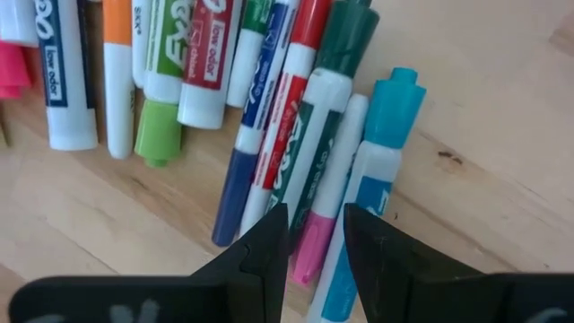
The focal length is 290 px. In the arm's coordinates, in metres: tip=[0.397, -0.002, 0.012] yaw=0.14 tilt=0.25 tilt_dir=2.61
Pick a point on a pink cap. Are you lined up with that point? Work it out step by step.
Pink cap: pixel (309, 255)
Spot straight below the gripper: (319, 202)
Gap right in the image ≈ -0.003 m
Gap up in the image ≈ -0.023 m
Image right, in the arm's axes = (cos(yaw), sin(yaw)) = (cos(0.14), sin(0.14)) = (0.990, 0.140)
Image up, in the arm's axes = (-sin(yaw), cos(yaw)) = (-0.140, 0.990)
Move = gap right × image right + gap up × image up = -0.003 × (0.990, 0.140) + (-0.023) × (-0.140, 0.990) = (0.000, -0.023) m
Goal = tip + move = (0.397, -0.002) + (0.000, -0.023) = (0.397, -0.025) m
Length of the move = √(0.000² + (-0.023)²) = 0.023 m
Lined up (within 0.02 m)? 0.023 ≥ 0.02, so no
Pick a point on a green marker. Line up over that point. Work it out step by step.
Green marker: pixel (353, 19)
Spot straight below the gripper: (319, 202)
Gap right in the image ≈ 0.011 m
Gap up in the image ≈ 0.069 m
Image right, in the arm's axes = (cos(yaw), sin(yaw)) = (cos(0.14), sin(0.14)) = (0.990, 0.140)
Image up, in the arm's axes = (-sin(yaw), cos(yaw)) = (-0.140, 0.990)
Move = gap right × image right + gap up × image up = 0.011 × (0.990, 0.140) + 0.069 × (-0.140, 0.990) = (0.001, 0.070) m
Goal = tip + move = (0.397, -0.002) + (0.001, 0.070) = (0.398, 0.068) m
Length of the move = √(0.001² + 0.070²) = 0.070 m
Lined up to begin with (within 0.02 m)? 0.070 ≥ 0.02, so no
